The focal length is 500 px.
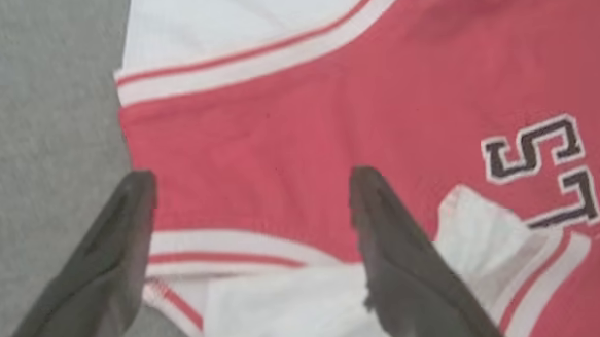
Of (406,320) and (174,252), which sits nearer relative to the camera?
(406,320)

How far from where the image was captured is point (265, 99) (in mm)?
215

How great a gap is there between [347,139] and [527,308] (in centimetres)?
9.5

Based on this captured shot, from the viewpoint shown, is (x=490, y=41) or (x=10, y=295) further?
(x=490, y=41)

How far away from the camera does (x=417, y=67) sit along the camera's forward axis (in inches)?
9.80

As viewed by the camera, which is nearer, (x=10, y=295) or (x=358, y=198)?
(x=358, y=198)

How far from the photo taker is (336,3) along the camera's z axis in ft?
0.833

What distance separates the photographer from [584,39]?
0.985 feet

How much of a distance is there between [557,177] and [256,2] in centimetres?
16.5

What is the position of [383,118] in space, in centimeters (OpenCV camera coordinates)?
(3.7, -2.3, 22.9)

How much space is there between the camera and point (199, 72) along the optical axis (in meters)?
0.209

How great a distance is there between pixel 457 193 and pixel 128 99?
0.138 metres

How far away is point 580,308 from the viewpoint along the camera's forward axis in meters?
0.207

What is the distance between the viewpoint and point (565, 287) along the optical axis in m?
0.208

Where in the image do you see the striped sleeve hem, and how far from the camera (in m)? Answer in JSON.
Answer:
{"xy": [218, 252], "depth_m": 0.179}

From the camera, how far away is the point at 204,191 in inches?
7.38

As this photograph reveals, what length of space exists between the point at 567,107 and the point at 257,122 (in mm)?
166

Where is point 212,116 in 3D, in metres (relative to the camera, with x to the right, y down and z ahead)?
(-0.036, -0.021, 0.203)
